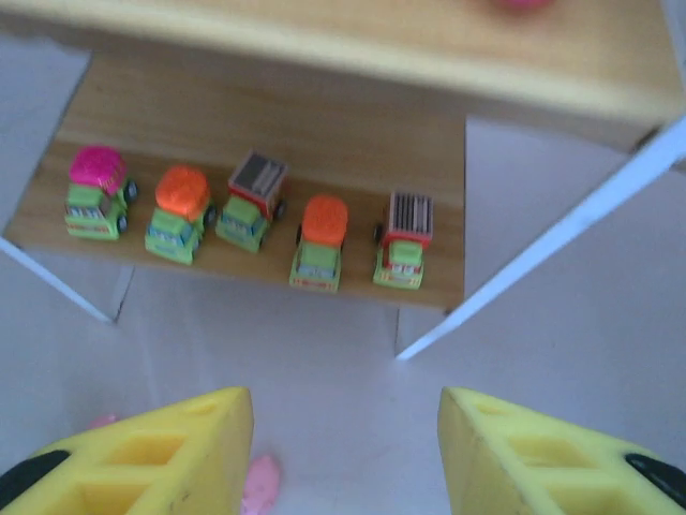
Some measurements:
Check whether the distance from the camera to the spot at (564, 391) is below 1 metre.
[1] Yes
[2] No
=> 1
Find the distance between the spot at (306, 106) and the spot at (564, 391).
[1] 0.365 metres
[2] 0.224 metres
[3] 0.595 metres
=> 1
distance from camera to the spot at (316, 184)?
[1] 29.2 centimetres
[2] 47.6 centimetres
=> 1
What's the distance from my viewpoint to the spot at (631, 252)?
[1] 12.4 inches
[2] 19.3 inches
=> 2
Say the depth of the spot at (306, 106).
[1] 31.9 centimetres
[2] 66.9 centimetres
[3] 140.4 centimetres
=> 1
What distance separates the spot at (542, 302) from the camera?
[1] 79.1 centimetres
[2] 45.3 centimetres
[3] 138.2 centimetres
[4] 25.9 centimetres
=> 2
